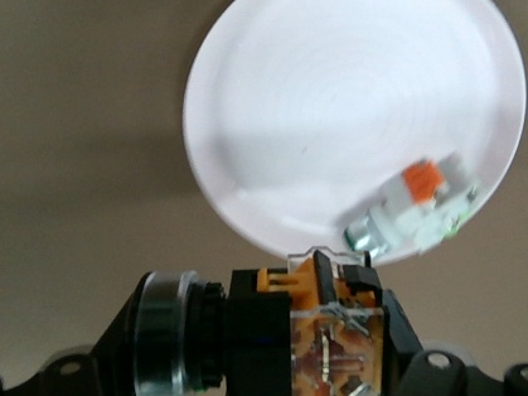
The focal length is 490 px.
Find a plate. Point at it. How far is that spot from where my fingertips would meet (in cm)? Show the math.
Where the fingertips would meet: pixel (263, 308), depth ~ 16.4 cm
Plate: pixel (363, 62), depth ~ 26.4 cm
Ahead = object depth - fingertip depth = 26.4 - 16.4 = 10.0 cm
Right of the fingertips ~ 4.8 cm
Down from the fingertips ~ -9.7 cm
Distance = sqrt(ahead**2 + right**2 + down**2) = sqrt(10.0**2 + 4.8**2 + (-9.7)**2) = 14.7 cm
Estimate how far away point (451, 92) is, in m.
0.273
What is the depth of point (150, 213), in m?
0.301
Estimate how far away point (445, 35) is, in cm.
26.0
